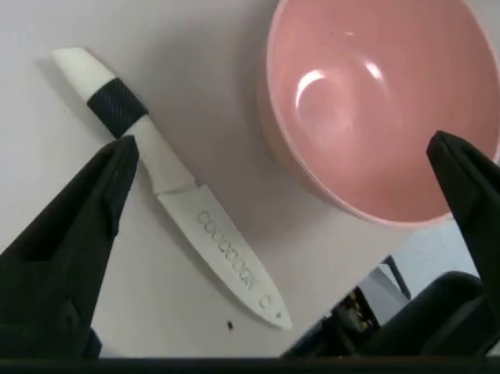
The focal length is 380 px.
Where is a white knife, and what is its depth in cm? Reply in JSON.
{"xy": [188, 200], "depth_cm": 21.8}
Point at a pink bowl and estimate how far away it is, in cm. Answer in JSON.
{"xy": [384, 77], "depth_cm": 25.8}
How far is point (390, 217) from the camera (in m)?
0.194
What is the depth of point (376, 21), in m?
0.239
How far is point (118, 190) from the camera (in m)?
0.112
